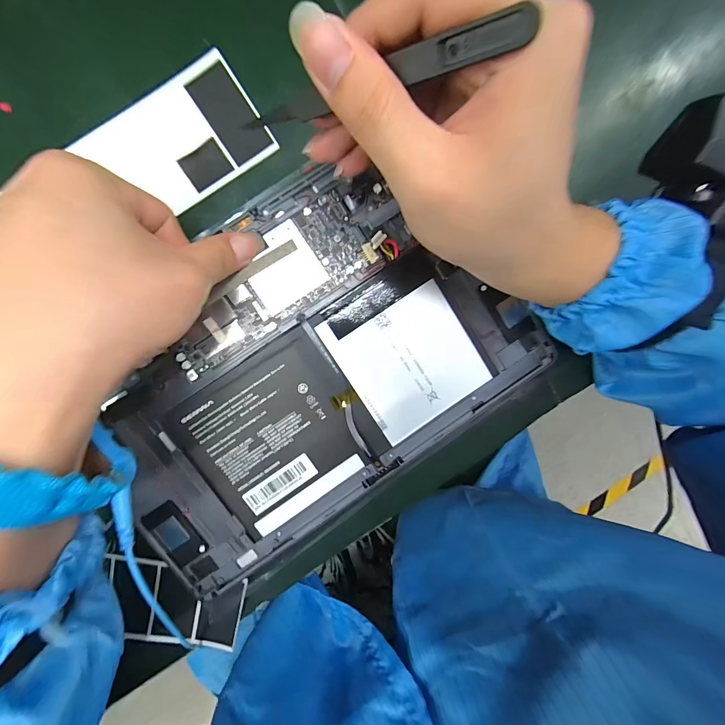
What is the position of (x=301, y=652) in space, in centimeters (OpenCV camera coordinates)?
(-4.6, 21.8, 26.3)

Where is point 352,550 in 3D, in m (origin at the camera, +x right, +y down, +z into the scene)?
(-0.010, 0.180, 0.336)

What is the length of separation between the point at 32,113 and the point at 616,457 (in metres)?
1.221

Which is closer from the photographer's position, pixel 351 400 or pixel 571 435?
pixel 351 400

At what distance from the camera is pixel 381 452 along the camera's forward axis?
0.209 m

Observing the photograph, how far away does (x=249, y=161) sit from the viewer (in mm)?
198

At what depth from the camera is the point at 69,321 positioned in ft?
0.356

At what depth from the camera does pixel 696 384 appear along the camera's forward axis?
0.191 meters

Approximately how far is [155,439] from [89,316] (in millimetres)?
107

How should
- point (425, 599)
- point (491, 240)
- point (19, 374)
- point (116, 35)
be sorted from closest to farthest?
point (19, 374) < point (491, 240) < point (116, 35) < point (425, 599)

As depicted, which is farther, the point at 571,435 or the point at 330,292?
the point at 571,435

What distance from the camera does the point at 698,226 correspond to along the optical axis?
0.153 m

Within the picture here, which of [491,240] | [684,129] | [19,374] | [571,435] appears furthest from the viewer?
[571,435]

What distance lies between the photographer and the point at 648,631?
0.161 meters

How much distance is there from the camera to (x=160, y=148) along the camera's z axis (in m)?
0.191

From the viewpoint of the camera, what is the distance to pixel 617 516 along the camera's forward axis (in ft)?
3.490

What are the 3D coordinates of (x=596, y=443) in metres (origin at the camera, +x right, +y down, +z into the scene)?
(0.656, 0.227, 0.983)

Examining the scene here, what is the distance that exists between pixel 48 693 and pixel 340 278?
0.203 m

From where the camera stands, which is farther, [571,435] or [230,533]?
[571,435]

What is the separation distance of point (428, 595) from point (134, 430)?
208mm

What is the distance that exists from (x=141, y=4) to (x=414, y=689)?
1.262 feet

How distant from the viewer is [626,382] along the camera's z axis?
0.223 m

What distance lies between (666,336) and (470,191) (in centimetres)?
13.9
